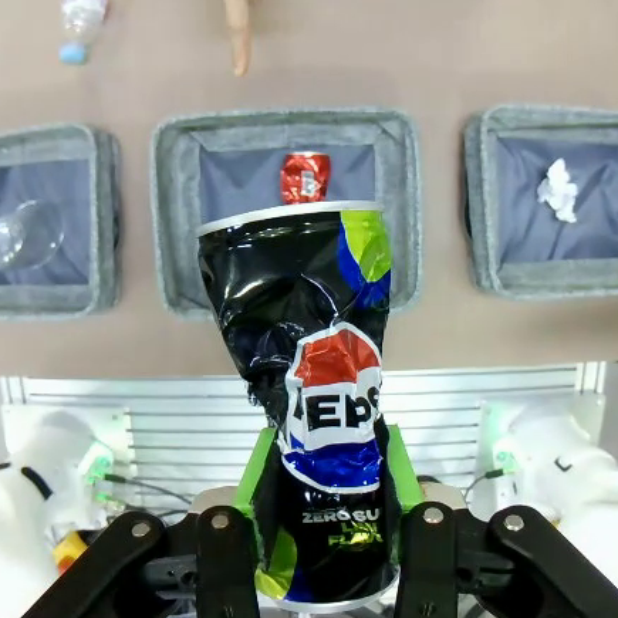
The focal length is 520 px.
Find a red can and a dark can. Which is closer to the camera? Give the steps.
Red can: at (309, 169), depth ≈ 54.7 cm
Dark can: at (296, 276), depth ≈ 12.2 cm
Comparison: 12.2 < 54.7
Closer: dark can
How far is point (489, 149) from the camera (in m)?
0.576
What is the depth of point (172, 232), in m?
0.583
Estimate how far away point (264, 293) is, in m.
0.123
